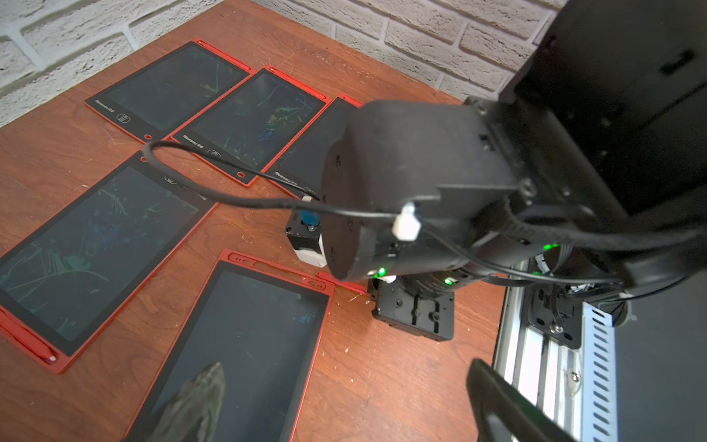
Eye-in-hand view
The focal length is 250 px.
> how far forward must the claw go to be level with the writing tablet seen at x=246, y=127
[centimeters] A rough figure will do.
34 cm
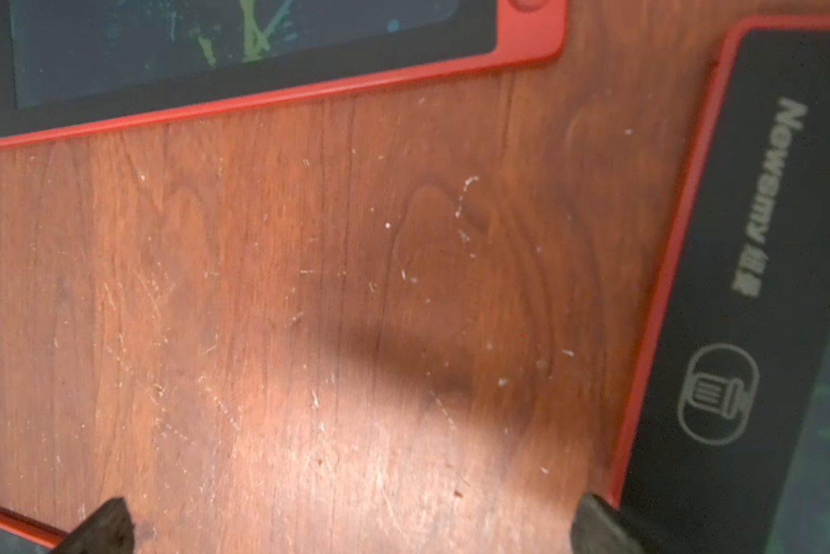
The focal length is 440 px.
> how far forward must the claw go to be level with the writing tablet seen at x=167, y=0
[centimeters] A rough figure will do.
10 cm
